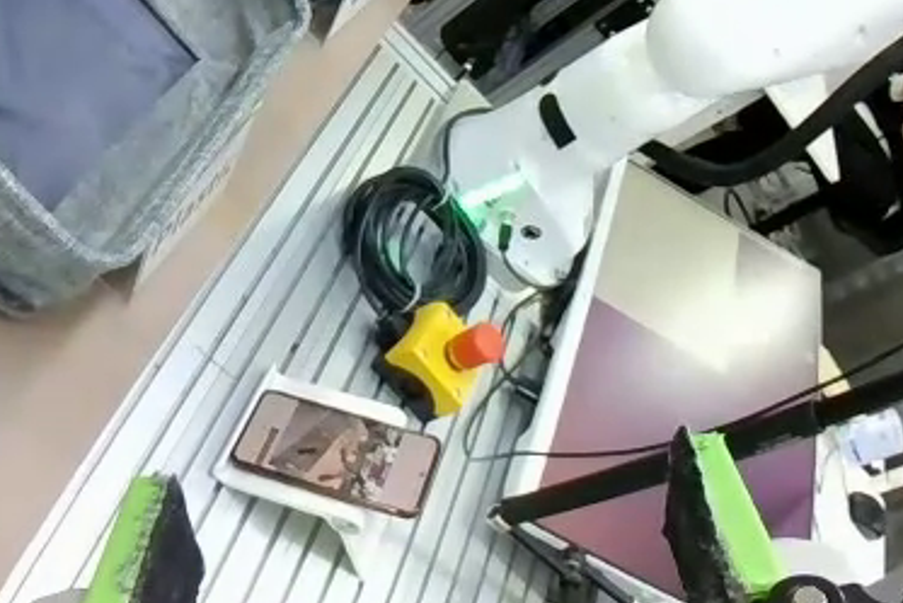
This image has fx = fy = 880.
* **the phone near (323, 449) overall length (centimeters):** 14.7
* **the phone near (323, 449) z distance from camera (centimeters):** 64.5
